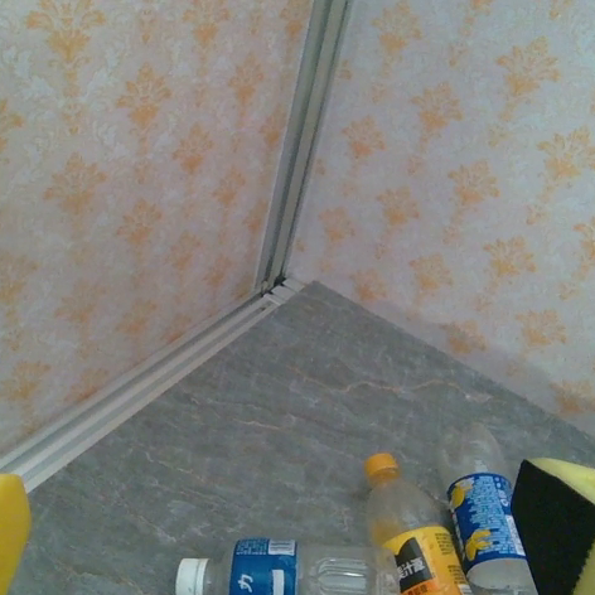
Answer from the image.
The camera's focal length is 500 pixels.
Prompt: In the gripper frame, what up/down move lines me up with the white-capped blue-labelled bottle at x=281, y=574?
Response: Down 250 mm.

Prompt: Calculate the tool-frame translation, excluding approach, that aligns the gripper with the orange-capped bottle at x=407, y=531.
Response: Right 112 mm, then down 264 mm.

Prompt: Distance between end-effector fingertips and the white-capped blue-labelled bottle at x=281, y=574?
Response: Roughly 298 mm.

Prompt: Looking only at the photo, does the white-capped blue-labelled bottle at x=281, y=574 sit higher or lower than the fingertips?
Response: Lower.

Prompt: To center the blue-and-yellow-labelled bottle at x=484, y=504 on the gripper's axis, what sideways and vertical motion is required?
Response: Right 188 mm, then down 272 mm.

